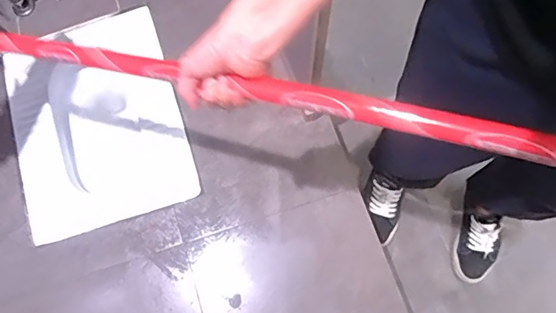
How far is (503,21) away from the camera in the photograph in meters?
0.418

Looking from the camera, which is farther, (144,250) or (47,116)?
(47,116)

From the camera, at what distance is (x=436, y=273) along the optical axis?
119.2 cm

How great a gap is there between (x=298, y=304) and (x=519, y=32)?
2.559 ft

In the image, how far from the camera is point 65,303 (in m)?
1.071

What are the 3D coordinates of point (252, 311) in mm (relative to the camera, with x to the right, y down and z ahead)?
(-57, 331, 1043)

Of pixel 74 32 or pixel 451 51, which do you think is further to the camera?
pixel 74 32

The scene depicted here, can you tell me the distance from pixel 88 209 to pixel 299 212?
19.95 inches

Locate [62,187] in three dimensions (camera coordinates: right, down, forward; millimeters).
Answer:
(-537, 77, 1154)

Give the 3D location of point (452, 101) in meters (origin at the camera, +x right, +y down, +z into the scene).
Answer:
(0.219, -0.072, 0.638)

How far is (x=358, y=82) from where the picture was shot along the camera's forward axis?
4.363 ft

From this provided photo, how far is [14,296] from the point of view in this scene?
106.3 cm

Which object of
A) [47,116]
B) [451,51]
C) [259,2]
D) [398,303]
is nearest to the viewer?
[259,2]

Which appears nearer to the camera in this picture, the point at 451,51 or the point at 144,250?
the point at 451,51

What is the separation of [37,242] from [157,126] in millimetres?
393

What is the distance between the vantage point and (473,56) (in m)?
0.516

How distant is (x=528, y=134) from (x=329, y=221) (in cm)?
68.7

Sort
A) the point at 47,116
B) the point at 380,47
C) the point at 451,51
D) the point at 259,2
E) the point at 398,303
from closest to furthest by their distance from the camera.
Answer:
the point at 259,2 → the point at 451,51 → the point at 398,303 → the point at 47,116 → the point at 380,47

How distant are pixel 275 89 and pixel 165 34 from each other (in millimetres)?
901

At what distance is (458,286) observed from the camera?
1.184 m

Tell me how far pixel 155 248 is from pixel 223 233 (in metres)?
0.159

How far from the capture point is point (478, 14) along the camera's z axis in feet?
1.483

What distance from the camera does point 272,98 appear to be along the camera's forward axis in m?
0.481
